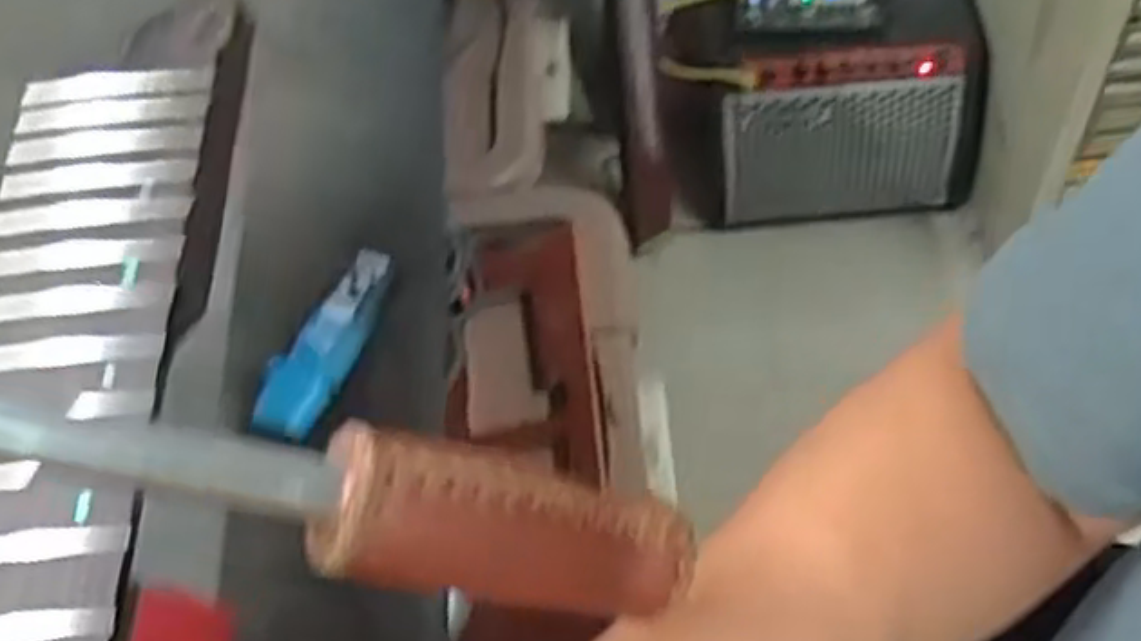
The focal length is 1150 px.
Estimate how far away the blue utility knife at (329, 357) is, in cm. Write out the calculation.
Opposite edges: (382, 252), (266, 437)
True size across the line of sight ~ 8.4 cm
Apparent size = sqrt((382 - 266)**2 + (437 - 252)**2) = 218 px
Depth = focal length * true size / apparent size = 1150 * 8.4 / 218 = 44.3 cm
